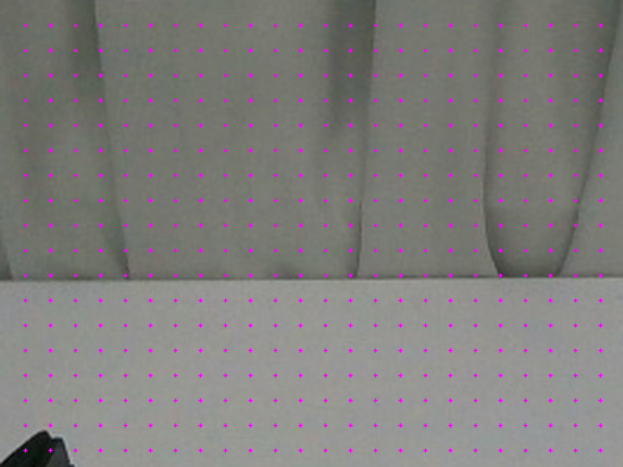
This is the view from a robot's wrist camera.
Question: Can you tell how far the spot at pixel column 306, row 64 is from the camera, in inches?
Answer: 19 inches

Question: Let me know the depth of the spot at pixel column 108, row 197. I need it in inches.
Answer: 22 inches

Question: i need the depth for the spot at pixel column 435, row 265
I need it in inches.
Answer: 23 inches

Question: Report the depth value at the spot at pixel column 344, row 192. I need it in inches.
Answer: 22 inches

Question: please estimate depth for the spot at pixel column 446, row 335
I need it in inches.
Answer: 21 inches

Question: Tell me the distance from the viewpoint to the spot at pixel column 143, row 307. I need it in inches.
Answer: 23 inches

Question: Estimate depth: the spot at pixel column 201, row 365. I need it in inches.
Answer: 21 inches

